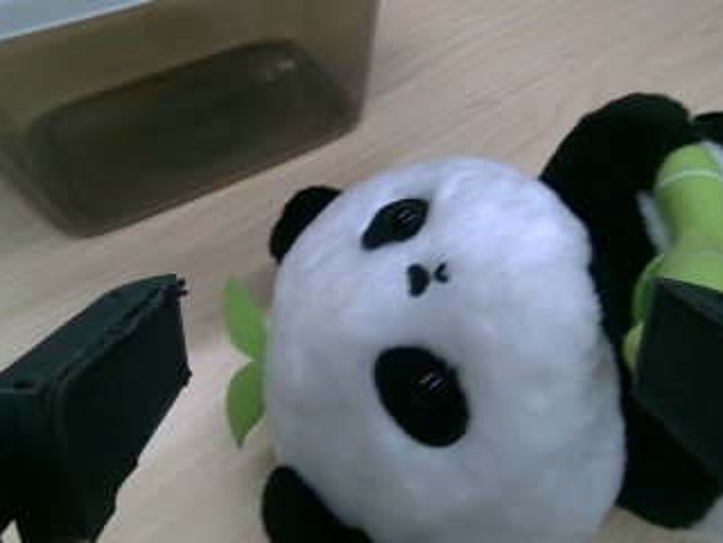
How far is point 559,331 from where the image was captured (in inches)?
4.63

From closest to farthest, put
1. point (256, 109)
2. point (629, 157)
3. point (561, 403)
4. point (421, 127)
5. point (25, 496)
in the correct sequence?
point (25, 496), point (561, 403), point (629, 157), point (256, 109), point (421, 127)

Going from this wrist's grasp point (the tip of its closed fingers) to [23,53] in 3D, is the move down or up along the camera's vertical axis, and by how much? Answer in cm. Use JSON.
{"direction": "up", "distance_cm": 8.3}

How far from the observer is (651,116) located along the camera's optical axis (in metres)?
0.156

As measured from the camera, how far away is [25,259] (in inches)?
10.06

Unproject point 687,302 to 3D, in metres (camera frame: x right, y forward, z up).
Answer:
(0.051, 0.076, -0.005)

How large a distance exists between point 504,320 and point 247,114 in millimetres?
185

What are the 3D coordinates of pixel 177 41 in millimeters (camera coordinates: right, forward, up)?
(-75, 197, 93)

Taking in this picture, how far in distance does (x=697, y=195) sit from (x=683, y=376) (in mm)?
88

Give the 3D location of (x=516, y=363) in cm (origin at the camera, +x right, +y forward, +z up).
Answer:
(3.7, 11.8, -2.2)

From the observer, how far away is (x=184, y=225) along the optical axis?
0.884 feet

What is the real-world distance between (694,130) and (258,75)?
18.3 cm

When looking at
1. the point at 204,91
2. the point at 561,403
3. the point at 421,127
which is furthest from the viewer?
the point at 421,127

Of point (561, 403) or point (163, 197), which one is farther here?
point (163, 197)

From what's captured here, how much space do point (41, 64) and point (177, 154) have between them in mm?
75

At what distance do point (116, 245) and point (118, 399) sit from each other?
0.706ft

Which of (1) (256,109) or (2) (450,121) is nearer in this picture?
(1) (256,109)

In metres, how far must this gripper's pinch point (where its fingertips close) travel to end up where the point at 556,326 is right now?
0.037

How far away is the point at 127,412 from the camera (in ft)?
0.240

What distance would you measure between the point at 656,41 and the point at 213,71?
34.1 cm

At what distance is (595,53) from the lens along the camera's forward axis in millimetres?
361

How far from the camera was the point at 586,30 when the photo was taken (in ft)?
1.237

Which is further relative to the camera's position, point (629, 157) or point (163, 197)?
point (163, 197)

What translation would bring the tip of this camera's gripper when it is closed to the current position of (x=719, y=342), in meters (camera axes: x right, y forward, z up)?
(0.041, -0.042, -0.004)

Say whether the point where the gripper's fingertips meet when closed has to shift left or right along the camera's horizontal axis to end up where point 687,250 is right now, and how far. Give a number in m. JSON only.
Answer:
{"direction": "right", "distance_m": 0.075}

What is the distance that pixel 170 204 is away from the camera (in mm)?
270

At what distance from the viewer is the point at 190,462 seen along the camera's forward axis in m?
0.202
